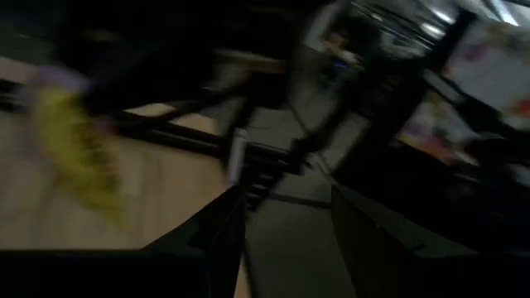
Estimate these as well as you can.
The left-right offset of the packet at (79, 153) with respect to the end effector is 112 millimetres left.
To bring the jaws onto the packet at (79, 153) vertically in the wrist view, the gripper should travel 5 millimetres up.
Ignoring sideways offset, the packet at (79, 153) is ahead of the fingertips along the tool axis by 38 millimetres.
